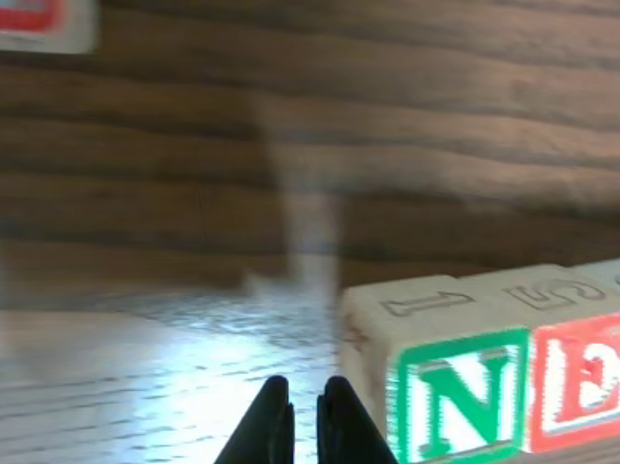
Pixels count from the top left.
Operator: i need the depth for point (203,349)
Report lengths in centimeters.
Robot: 11.5 cm
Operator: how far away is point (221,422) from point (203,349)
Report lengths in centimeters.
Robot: 1.9 cm
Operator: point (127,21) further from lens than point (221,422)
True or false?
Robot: false
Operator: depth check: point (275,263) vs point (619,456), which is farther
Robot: point (619,456)
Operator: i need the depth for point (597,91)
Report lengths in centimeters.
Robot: 12.6 cm
